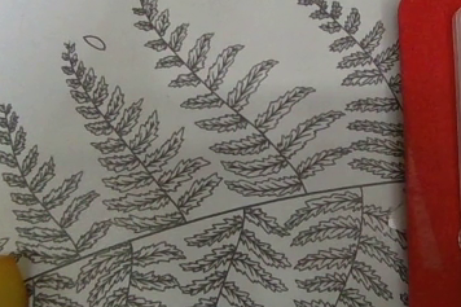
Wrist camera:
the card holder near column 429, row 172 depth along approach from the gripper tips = 16 mm.
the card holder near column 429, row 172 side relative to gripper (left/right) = Right.
